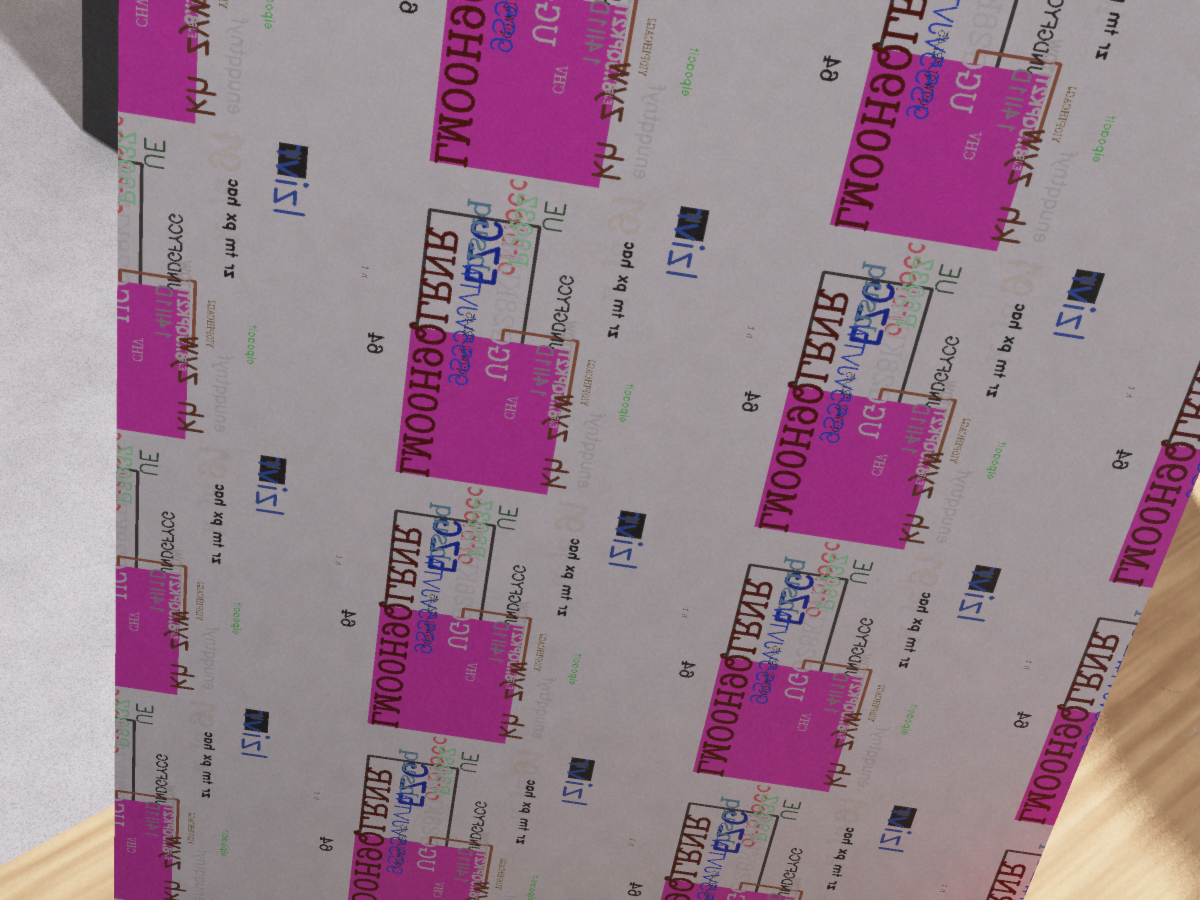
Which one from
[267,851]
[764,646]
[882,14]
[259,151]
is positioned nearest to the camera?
[882,14]

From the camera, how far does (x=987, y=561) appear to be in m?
0.395

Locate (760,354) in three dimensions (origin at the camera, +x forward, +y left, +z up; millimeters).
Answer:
(370, -27, 16)

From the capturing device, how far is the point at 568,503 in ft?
1.290

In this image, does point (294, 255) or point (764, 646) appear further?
point (764, 646)

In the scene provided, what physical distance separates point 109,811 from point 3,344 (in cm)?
141.3

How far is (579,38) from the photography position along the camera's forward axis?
0.335 m

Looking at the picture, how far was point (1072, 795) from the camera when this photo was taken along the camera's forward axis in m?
0.598

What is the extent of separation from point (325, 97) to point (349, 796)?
0.163 m

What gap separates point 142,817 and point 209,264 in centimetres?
14.3

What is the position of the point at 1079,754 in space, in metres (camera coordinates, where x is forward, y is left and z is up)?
(0.424, -0.094, -0.059)

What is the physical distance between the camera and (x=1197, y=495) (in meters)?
0.712

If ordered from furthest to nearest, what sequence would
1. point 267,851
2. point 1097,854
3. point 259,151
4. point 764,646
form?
point 1097,854 > point 267,851 > point 764,646 > point 259,151

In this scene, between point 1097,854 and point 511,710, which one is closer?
point 511,710

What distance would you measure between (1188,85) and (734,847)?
0.190 m

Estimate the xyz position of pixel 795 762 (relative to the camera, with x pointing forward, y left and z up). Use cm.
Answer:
(43.1, -3.9, -6.2)

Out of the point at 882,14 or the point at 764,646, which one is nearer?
the point at 882,14

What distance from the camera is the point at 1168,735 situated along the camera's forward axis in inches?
24.47

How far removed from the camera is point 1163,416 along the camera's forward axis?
372 mm

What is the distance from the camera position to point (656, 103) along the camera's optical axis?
0.341m

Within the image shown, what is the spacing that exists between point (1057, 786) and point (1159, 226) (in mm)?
131

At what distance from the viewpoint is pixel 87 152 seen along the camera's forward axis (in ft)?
7.023

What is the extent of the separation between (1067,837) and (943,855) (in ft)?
0.500
